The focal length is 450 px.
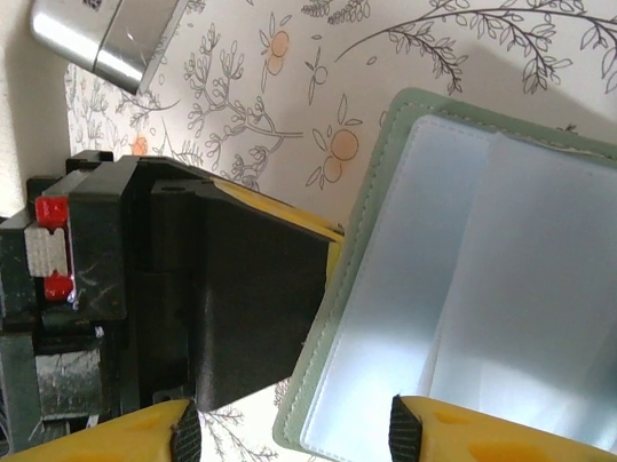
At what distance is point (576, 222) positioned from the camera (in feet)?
0.337

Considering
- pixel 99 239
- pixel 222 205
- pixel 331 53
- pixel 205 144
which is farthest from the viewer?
pixel 205 144

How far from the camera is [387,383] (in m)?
0.117

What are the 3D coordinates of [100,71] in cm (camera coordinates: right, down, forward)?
(-4.5, -3.5, 9.6)

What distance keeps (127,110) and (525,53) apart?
248 millimetres

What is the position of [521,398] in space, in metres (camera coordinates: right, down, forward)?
(0.052, 0.041, 0.108)

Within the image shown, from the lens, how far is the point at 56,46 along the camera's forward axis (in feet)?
0.301

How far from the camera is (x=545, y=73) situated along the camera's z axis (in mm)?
118

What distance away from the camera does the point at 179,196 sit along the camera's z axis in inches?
4.08

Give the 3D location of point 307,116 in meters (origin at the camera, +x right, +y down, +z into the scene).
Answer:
(-0.001, -0.045, 0.177)

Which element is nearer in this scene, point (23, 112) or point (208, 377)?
point (23, 112)

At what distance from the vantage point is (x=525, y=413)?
10.8 centimetres

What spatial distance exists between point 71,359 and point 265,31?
0.527 ft

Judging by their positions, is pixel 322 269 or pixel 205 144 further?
pixel 205 144

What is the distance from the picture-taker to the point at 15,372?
78mm

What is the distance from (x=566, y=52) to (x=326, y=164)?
0.082m

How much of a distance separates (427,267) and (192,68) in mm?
179

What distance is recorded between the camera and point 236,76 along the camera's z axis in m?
0.209

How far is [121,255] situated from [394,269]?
6.5 centimetres

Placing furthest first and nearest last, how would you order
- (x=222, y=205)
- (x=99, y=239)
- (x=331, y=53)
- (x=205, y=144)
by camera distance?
(x=205, y=144) → (x=331, y=53) → (x=222, y=205) → (x=99, y=239)

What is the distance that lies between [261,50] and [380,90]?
0.069m

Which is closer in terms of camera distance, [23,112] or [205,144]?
[23,112]

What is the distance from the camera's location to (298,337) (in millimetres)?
119
